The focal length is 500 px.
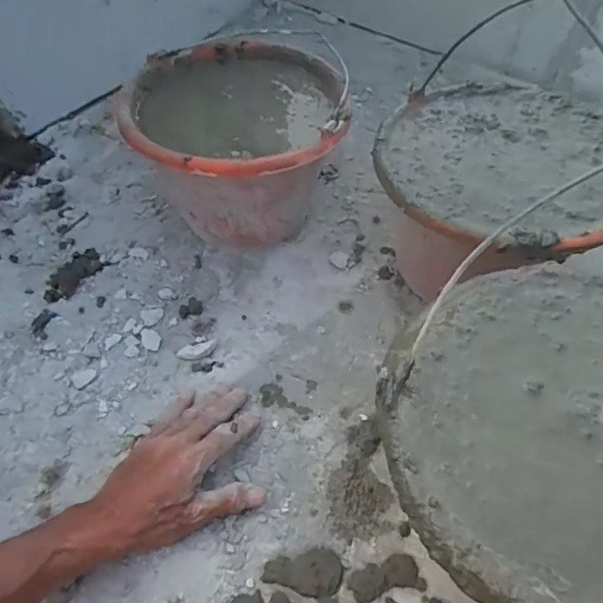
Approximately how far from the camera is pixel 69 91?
766 mm

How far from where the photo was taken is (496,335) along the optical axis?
338mm

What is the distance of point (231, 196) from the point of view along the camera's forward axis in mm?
519

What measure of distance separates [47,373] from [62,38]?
1.676ft

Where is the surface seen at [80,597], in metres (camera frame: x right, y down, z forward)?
(-0.171, 0.229, 0.384)

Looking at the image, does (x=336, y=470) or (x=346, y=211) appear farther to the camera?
(x=346, y=211)

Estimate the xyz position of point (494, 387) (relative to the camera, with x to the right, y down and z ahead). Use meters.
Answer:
(0.123, 0.054, 0.315)

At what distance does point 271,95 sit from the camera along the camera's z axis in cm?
57.8

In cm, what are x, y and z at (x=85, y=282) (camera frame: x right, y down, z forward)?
(-25.1, -2.2, 57.6)

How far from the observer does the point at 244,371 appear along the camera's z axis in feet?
1.675

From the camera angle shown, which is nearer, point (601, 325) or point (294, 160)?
point (601, 325)

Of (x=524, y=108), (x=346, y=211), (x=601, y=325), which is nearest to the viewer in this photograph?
(x=601, y=325)

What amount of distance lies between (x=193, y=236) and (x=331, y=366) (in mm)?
252

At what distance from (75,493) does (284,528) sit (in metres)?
0.186

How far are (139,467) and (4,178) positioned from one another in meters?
0.505

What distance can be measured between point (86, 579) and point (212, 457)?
133mm

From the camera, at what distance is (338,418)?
0.476 meters

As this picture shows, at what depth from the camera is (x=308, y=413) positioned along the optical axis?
483 millimetres

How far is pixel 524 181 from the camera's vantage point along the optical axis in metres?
0.456

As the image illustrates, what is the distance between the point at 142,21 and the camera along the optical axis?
828 mm

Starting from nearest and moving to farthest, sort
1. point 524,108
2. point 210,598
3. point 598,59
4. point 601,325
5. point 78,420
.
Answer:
point 601,325, point 210,598, point 78,420, point 524,108, point 598,59

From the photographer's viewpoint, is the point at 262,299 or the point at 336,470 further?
the point at 262,299

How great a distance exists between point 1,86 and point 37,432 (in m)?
0.488
